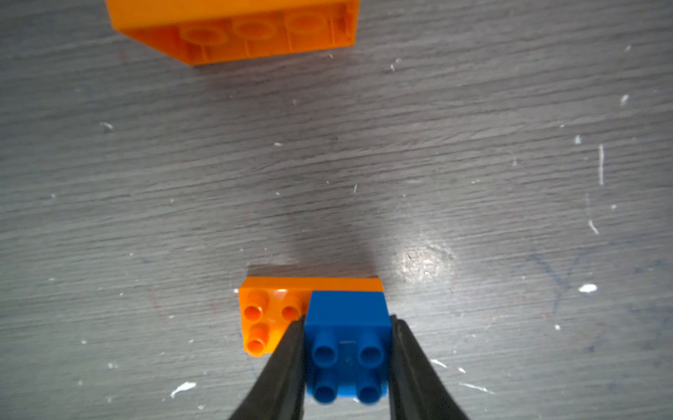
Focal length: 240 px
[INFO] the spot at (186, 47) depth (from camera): 80 mm
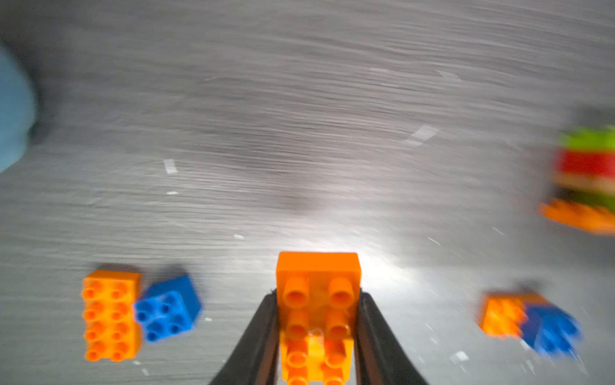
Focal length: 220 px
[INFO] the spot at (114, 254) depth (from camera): 159 mm
